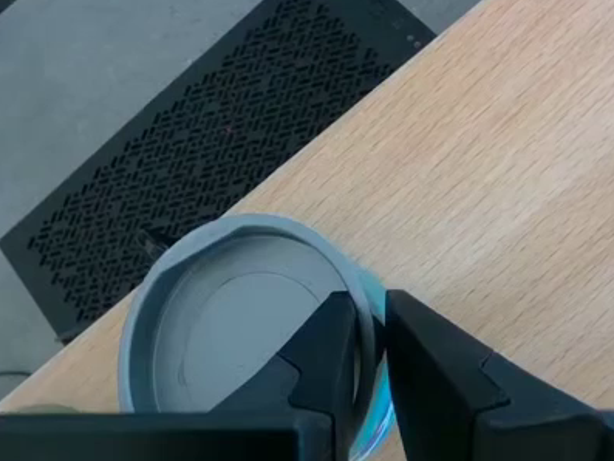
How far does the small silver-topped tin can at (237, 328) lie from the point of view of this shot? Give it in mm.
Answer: 117 millimeters.
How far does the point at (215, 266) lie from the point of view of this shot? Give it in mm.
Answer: 120 millimeters.
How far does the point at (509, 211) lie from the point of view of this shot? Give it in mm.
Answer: 145 millimeters.
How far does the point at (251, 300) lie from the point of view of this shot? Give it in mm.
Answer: 117 millimeters.
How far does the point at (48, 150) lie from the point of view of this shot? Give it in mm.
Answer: 1210 millimeters.
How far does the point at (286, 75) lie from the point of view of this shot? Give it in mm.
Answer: 606 millimeters.
